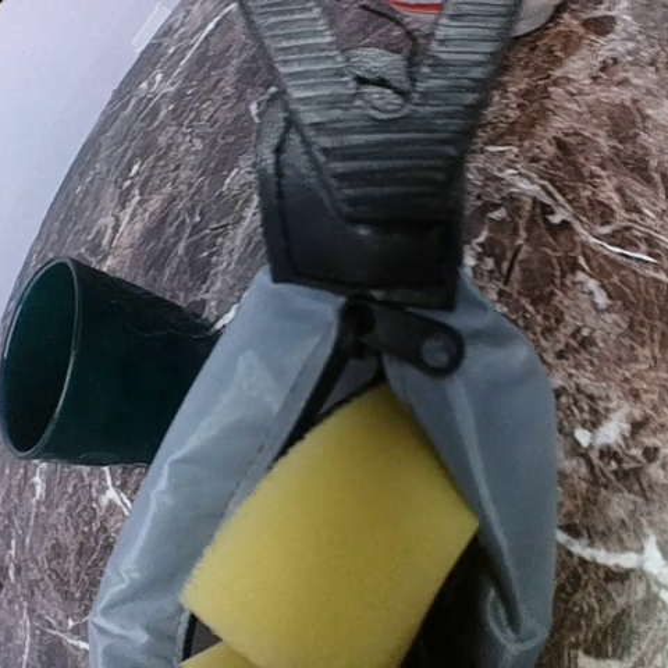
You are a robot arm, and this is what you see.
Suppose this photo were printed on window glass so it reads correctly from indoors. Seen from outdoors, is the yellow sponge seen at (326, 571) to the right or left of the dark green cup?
left
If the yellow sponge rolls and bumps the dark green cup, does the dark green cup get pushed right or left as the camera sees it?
left
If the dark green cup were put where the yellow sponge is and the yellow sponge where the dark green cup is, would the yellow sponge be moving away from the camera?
yes
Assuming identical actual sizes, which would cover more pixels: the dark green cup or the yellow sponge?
the yellow sponge
